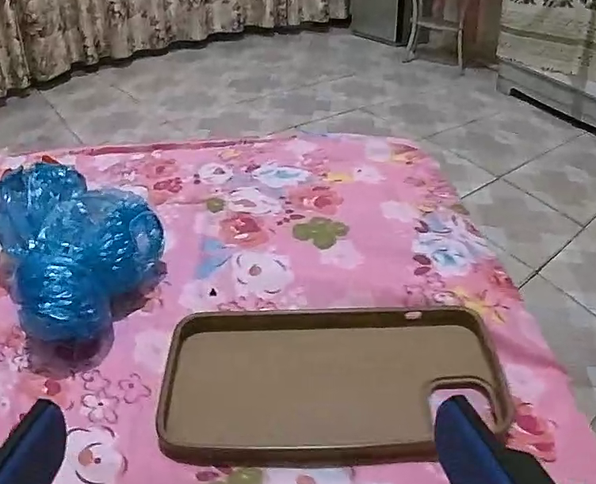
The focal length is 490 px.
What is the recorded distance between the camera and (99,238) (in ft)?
0.765

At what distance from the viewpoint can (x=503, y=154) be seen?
1.469m

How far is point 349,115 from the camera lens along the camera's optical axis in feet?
5.436

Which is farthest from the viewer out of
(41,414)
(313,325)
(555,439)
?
(313,325)

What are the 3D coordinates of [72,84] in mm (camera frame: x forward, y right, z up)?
(2021, -1031, 749)

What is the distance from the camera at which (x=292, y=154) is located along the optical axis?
0.371 m

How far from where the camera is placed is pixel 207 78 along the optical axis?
2.005 m

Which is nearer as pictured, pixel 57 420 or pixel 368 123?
pixel 57 420

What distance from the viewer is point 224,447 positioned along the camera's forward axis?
0.172 m

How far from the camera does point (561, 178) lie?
136.2cm

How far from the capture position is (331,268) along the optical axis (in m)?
0.262

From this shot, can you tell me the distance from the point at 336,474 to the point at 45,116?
1.935 meters

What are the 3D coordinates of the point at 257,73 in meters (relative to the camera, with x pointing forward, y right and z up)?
(2.039, -0.167, 0.736)

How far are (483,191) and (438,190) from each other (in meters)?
1.023

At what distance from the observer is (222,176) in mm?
344

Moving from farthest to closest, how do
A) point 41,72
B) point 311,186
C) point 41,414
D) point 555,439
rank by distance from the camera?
point 41,72, point 311,186, point 555,439, point 41,414

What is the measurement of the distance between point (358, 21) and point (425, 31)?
19.56 inches

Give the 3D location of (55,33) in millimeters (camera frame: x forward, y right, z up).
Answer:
(1904, -1086, 978)

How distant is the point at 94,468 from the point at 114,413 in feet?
0.091

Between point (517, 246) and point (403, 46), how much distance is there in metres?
1.784

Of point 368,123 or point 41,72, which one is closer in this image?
point 368,123

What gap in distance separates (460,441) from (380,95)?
186.9 cm

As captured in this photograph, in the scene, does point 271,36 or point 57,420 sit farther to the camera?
point 271,36
